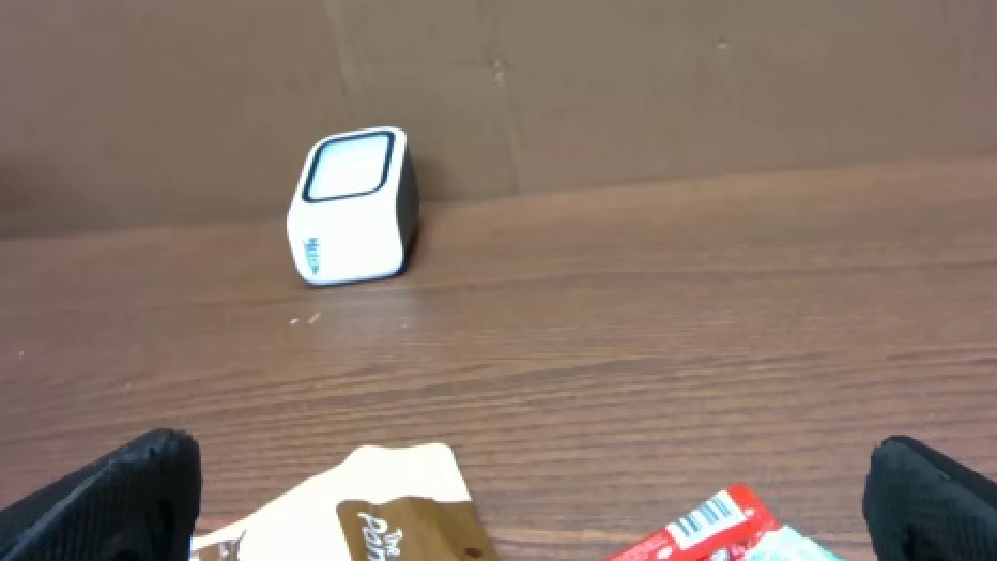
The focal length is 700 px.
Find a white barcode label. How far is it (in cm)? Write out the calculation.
Pixel: (717, 514)
Edges: (677, 541), (734, 504)
Size in pixels = √((734 - 677)² + (541 - 504)²) = 68 px
True size ≈ 3.0 cm
Distance = focal length · true size / size in pixels = 700 · 3.0 / 68 = 30.9 cm
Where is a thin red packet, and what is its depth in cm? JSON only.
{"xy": [687, 557], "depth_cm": 27.4}
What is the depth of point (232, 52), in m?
0.67
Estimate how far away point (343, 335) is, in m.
0.49
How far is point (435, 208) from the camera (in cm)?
66.7
